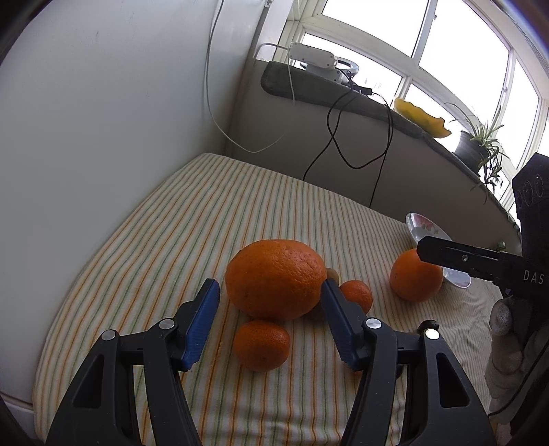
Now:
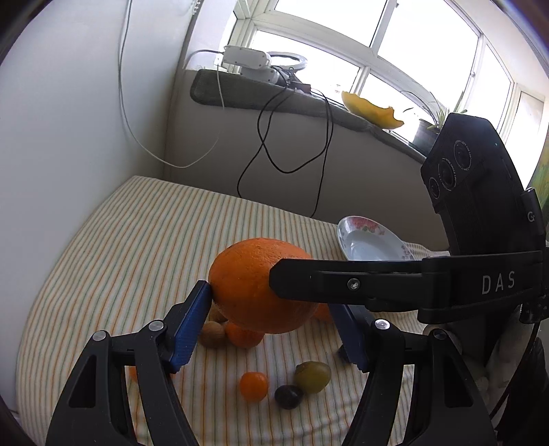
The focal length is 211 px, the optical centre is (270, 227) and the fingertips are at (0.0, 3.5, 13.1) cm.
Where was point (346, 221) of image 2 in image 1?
[411, 217]
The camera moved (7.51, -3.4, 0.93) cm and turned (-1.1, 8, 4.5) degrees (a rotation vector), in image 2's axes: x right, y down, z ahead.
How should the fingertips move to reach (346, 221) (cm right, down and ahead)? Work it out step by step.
In image 1: (411, 217)
Lens distortion: too large to triangulate
Depth by eye ≈ 34.2 cm
Right of the camera ≈ 13.0 cm
Down from the camera ≈ -1.1 cm
Offset = (right, down, depth) - fingertips = (13.0, -1.1, 34.2) - (0.0, 3.5, 13.1) = (13.0, -4.6, 21.1) cm
Between the fingers? no
